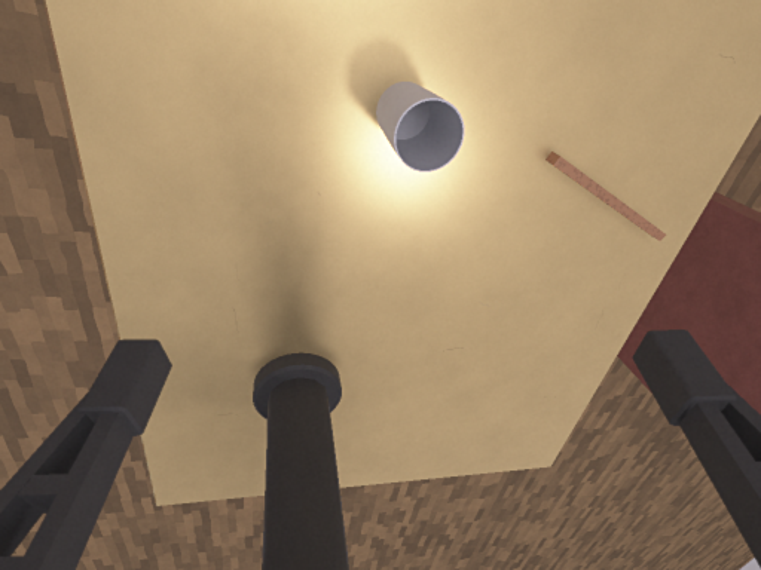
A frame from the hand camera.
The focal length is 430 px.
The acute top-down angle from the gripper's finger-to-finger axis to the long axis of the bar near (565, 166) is 33°.
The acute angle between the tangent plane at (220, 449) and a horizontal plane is 0°.
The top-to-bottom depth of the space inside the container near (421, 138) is 6.5 cm.
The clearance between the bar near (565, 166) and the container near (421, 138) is 11.1 cm.
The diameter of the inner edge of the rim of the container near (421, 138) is 4.3 cm.
